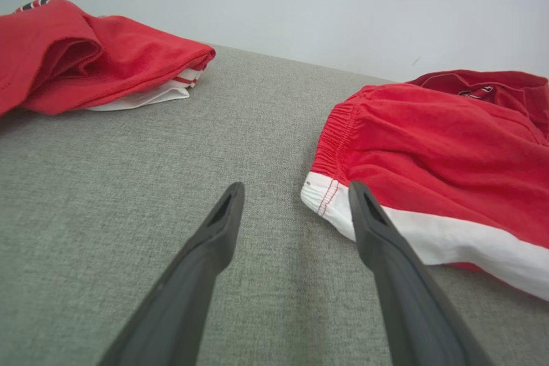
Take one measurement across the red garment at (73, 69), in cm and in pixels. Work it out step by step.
Real span ≈ 7.0 cm
Opposite edges: (54, 0), (84, 107)
Apparent span = √((84 − 54)² + (107 − 0)²) = 111 px
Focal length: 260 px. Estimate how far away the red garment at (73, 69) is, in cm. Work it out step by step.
Depth = focal length × real span / apparent span = 260 × 7.0 / 111 = 16.4 cm
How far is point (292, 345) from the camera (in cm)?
11.2
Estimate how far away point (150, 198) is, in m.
0.144
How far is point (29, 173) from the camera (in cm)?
14.0
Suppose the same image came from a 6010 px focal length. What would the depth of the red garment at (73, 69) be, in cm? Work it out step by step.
Depth = focal length × real span / apparent span = 6010 × 7.0 / 111 = 379.0 cm
